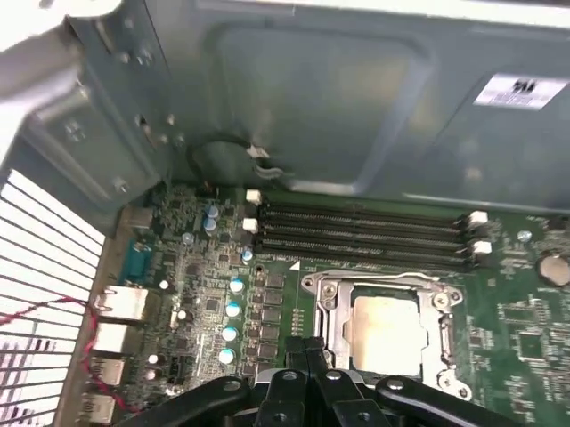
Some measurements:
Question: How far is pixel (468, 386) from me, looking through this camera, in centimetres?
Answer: Approx. 20 cm

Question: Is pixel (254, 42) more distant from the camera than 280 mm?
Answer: No

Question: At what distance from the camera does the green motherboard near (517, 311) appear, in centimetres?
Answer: Approx. 22 cm

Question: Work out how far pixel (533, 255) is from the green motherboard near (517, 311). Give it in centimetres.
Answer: Approx. 4 cm

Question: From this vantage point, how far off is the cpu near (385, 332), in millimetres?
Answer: Approx. 207 mm

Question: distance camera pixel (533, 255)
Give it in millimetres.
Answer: Approx. 235 mm

